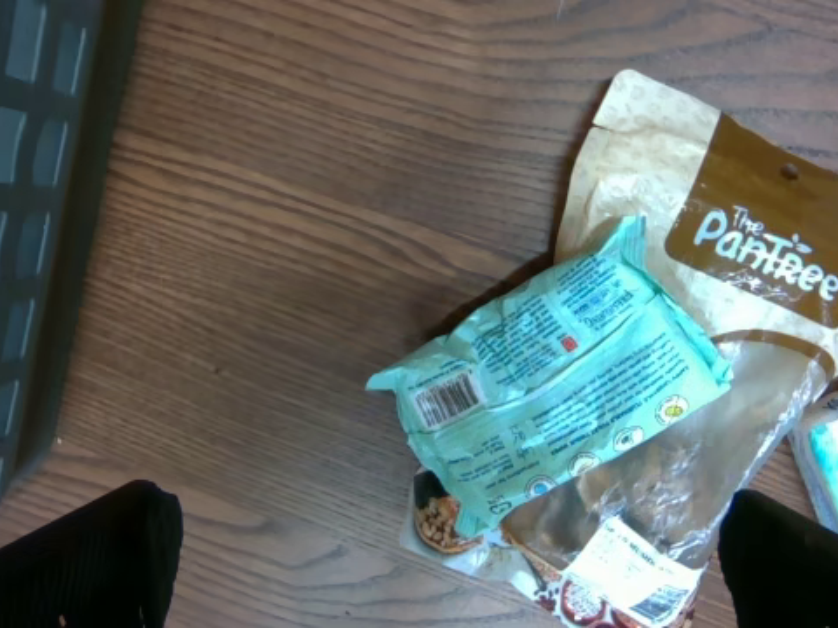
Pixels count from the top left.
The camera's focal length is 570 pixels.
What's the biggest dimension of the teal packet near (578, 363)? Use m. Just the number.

0.115

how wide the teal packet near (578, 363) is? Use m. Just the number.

0.073

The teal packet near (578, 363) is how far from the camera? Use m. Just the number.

0.214

